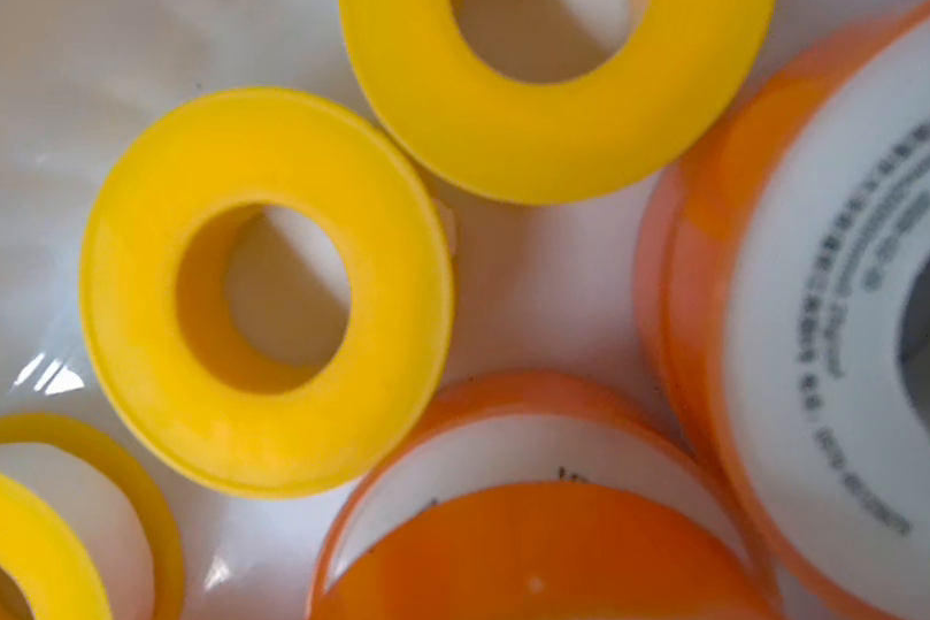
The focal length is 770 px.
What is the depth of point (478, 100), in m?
0.107
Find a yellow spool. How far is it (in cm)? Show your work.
Position in the image: (256, 426)
Opposite edges: (81, 292), (453, 292)
Apparent span = 453 − 81 = 372 px
Actual span ≈ 5.6 cm
Distance from the camera = focal length × actual span / apparent span = 770 × 5.6 / 372 = 11.6 cm
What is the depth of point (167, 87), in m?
0.126
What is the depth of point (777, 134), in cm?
8.3
